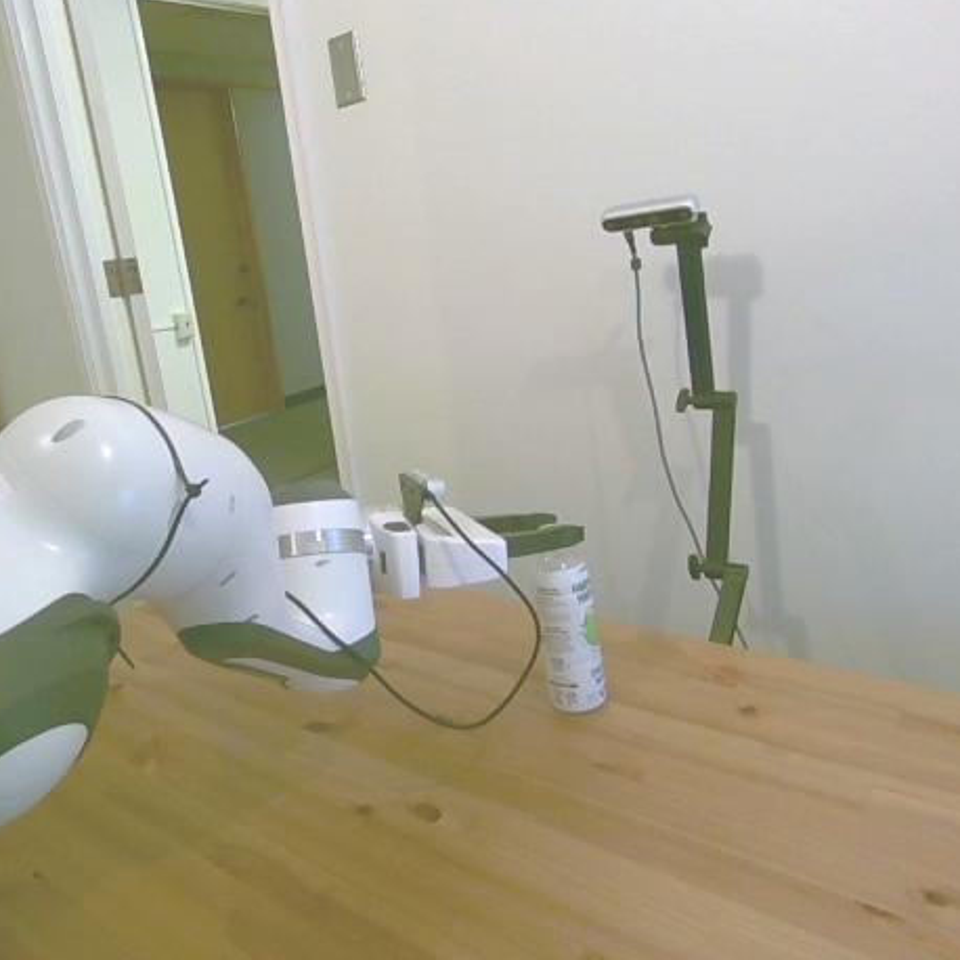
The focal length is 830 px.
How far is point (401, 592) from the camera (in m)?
0.75
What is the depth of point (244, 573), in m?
0.60
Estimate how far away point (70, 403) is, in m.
0.54
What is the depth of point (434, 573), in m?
0.75
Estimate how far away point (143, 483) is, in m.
0.56
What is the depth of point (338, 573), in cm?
66.5
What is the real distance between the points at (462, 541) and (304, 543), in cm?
15.0
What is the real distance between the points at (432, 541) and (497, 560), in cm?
6.1
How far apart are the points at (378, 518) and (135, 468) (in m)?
0.29
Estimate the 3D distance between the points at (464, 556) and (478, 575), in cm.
2.2
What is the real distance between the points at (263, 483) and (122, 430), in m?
0.19
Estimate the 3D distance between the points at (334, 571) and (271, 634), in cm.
7.0
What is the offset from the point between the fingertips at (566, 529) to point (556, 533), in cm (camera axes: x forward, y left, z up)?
-4.6, 2.0, 0.0
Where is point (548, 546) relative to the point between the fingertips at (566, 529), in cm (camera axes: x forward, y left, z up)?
-4.8, 2.9, -1.2
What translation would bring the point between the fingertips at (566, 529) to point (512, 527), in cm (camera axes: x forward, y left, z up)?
2.1, 5.3, 0.0
